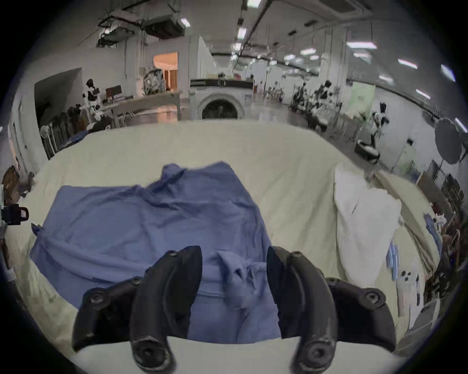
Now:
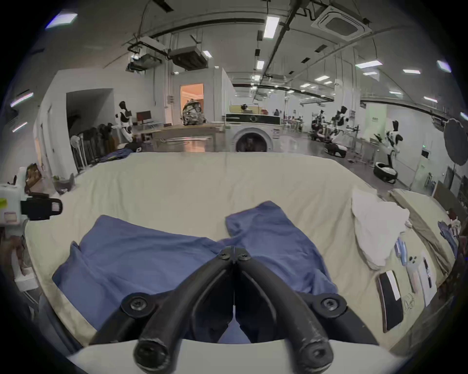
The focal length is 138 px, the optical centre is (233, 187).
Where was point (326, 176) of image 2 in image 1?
[302, 149]
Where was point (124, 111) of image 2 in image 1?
[91, 89]
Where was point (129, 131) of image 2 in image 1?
[97, 110]
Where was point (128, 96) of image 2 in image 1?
[97, 73]
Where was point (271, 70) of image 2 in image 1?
[254, 40]
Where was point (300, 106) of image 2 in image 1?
[282, 78]
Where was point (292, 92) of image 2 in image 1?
[274, 63]
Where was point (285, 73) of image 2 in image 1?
[268, 44]
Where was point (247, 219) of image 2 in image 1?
[172, 214]
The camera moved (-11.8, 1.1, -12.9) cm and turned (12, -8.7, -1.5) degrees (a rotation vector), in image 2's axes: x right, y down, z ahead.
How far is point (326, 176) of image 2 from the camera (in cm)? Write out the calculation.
Match in image 1: (302, 149)
Lens distortion: too large to triangulate
Depth by eye ≈ 61.8 cm
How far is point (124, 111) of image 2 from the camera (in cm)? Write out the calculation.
Match in image 1: (91, 89)
Lens distortion: too large to triangulate
Depth by eye ≈ 251.1 cm
